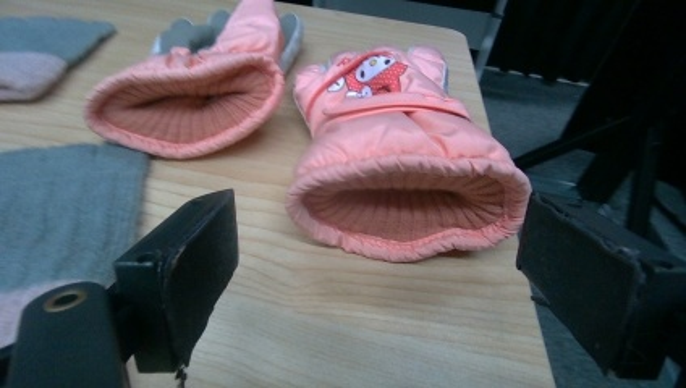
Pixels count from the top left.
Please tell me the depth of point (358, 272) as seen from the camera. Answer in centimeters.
15.2 cm
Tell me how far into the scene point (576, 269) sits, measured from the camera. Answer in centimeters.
7.4 cm
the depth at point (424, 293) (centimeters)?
14.8 cm
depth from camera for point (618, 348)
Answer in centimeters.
6.4 cm
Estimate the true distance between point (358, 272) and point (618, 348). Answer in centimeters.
9.9 cm
